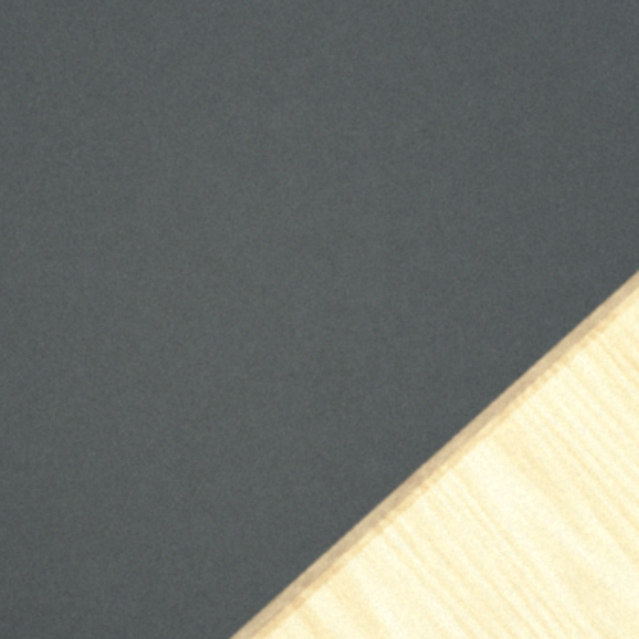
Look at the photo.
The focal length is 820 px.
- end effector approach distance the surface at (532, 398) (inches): 4.5
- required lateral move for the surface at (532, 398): right
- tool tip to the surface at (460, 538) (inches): 4.7
